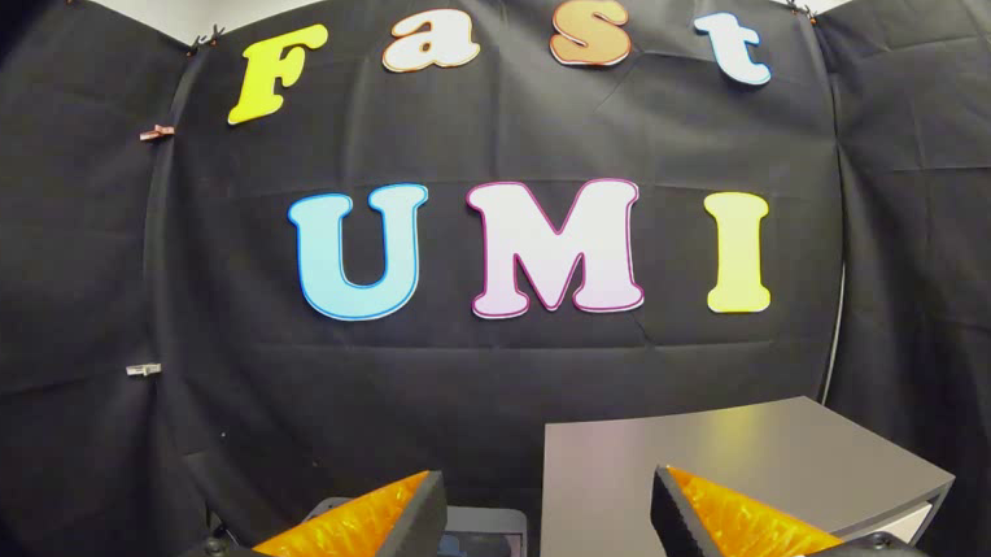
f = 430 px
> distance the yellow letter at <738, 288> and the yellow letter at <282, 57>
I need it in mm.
Close to 1329 millimeters.
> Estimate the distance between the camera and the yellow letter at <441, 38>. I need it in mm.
The depth is 779 millimeters.
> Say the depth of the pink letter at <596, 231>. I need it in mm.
I'd estimate 849 millimeters.
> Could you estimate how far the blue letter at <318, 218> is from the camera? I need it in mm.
About 803 millimeters.
